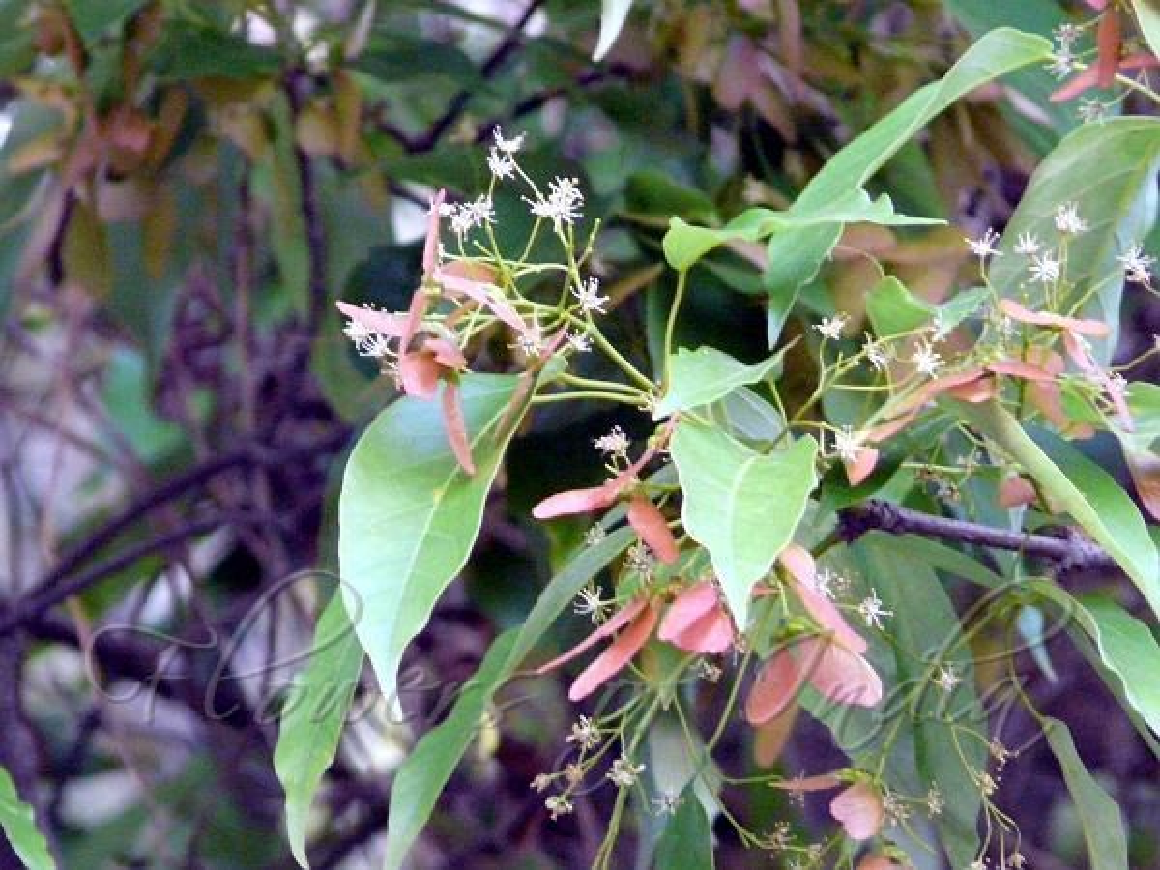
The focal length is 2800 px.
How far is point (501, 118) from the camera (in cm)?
99.8
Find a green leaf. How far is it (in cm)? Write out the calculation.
Position in the image: (416, 513)
Edge pixels: (381, 687), (470, 374)
Size in the image = sqrt((470 - 381)^2 + (687 - 374)^2) = 325 px
Real size: about 7.1 cm
Distance from the camera = focal length * real size / size in the image = 2800 * 7.1 / 325 = 61.2 cm
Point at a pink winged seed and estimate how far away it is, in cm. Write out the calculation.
Position in the image: (615, 656)
Edge pixels: (571, 700), (656, 609)
Size in the image = sqrt((656 - 571)^2 + (700 - 609)^2) = 125 px
Real size: about 2.7 cm
Distance from the camera = focal length * real size / size in the image = 2800 * 2.7 / 125 = 60.5 cm
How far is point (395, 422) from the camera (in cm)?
62.9
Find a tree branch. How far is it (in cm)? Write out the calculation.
Position in the image: (977, 534)
Edge pixels: (840, 513), (1114, 561)
Size in the image = sqrt((1114 - 840)^2 + (561 - 513)^2) = 278 px
Real size: about 6.6 cm
Distance from the camera = focal length * real size / size in the image = 2800 * 6.6 / 278 = 66.5 cm
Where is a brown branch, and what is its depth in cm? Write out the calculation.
Position in the image: (173, 495)
Edge pixels: (33, 588), (343, 430)
Size in the image = sqrt((343 - 33)^2 + (588 - 430)^2) = 348 px
Real size: about 14.3 cm
Distance from the camera = focal length * real size / size in the image = 2800 * 14.3 / 348 = 115.1 cm
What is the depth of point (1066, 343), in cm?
61.1
